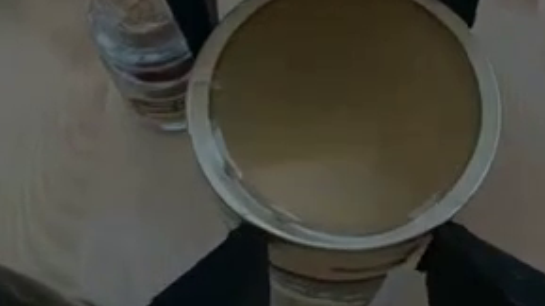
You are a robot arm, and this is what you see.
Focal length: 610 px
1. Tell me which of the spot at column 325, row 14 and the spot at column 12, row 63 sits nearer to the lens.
the spot at column 325, row 14
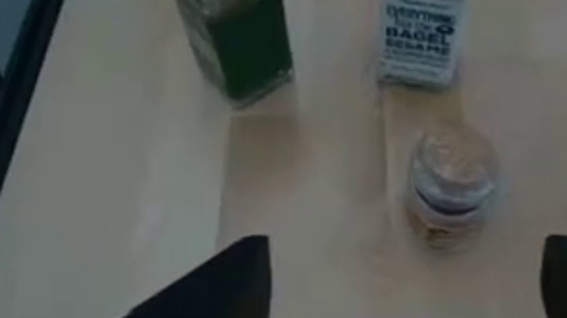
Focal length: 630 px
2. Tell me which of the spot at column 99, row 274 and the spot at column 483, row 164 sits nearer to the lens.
the spot at column 483, row 164
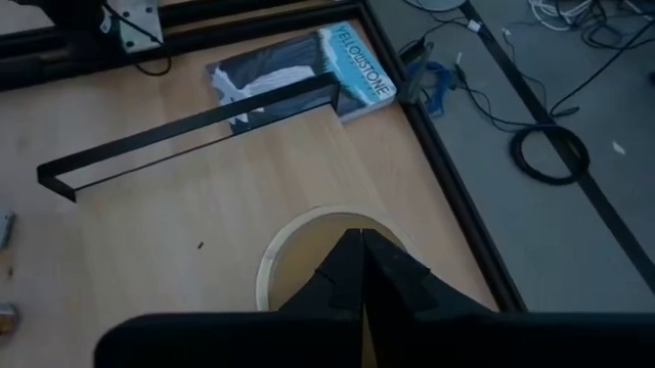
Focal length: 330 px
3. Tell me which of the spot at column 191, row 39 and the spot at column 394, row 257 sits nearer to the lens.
the spot at column 394, row 257
